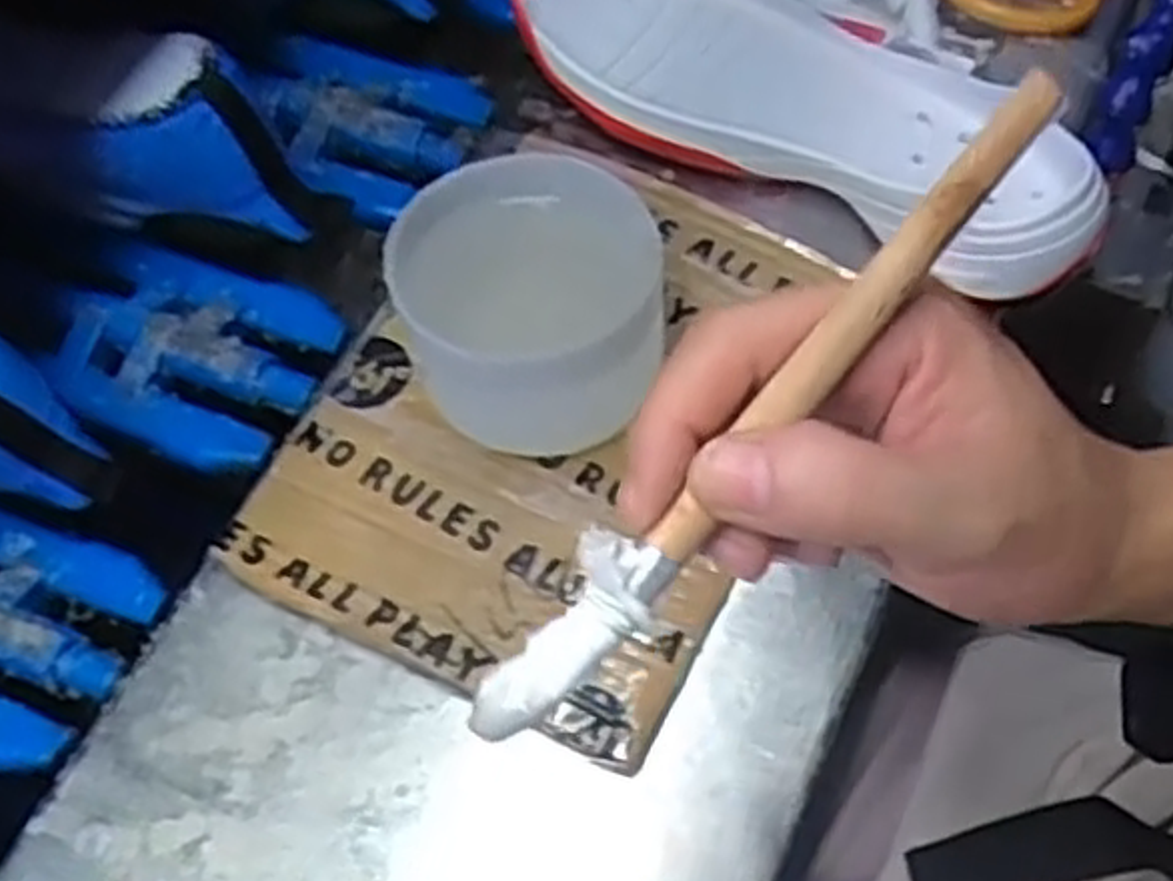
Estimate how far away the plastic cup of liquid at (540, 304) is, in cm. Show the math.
Endpoints: (523, 151), (523, 457)
Actual span ≈ 11.1 cm
Span in the image = 457 - 151 = 306 px
Focal length ≈ 1300 px
Distance = focal length × actual span / span in the image = 1300 × 11.1 / 306 = 47.2 cm
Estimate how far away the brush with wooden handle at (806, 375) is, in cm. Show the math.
Endpoints: (1033, 71), (487, 741)
Actual span ≈ 18.1 cm
Span in the image = √((1033 - 487)² + (741 - 71)²) = 864 px
Distance = focal length × actual span / span in the image = 1300 × 18.1 / 864 = 27.2 cm
